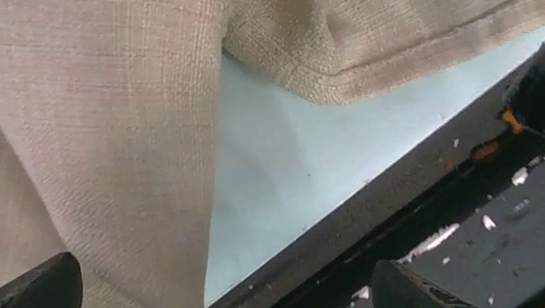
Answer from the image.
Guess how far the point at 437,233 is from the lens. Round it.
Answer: It's 18cm away.
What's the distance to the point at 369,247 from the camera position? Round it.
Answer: Depth: 18cm.
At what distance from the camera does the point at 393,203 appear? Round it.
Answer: About 18cm.
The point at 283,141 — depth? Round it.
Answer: I'd estimate 17cm.
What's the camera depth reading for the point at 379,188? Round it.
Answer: The point at 379,188 sits about 18cm away.
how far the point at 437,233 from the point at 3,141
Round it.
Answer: Just about 14cm.
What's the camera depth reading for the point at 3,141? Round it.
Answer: 16cm or so.
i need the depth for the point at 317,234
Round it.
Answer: About 18cm from the camera.
